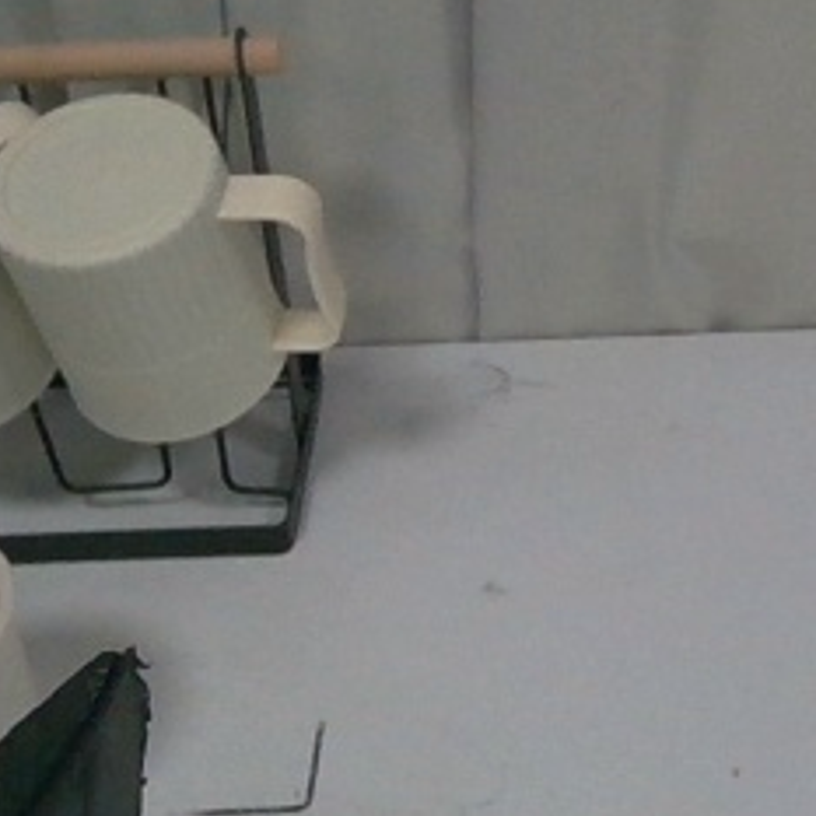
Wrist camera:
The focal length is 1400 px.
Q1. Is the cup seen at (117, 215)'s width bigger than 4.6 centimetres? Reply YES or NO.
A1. YES

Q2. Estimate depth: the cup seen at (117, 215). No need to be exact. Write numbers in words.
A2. forty-two centimetres

